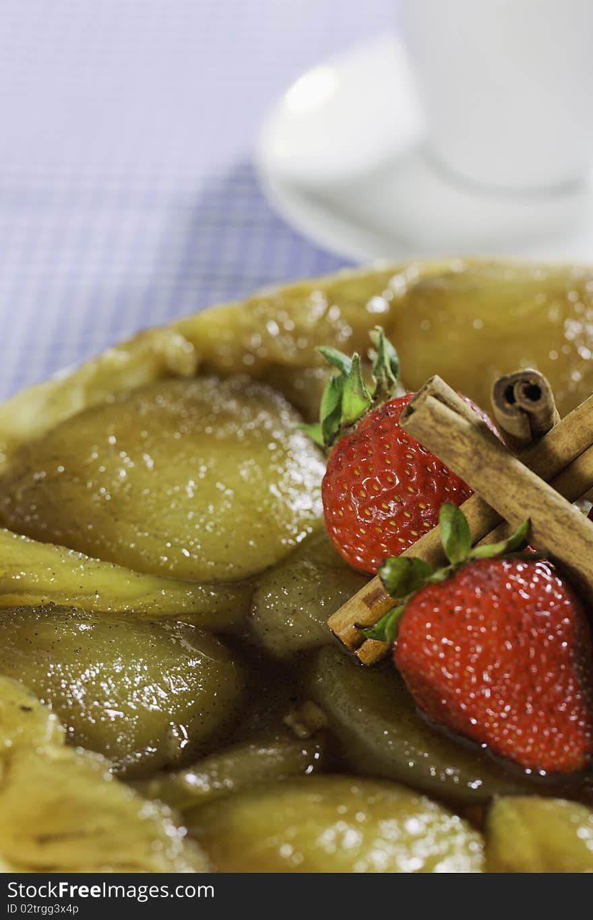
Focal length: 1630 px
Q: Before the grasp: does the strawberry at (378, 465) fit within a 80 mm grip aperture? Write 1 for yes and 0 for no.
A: 1
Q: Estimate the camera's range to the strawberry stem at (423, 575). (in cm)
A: 28.2
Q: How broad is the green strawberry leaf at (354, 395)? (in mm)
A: 5
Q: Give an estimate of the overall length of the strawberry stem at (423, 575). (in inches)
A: 1.4
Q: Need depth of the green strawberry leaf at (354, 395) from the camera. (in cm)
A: 31.1
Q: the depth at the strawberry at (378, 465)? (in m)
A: 0.299
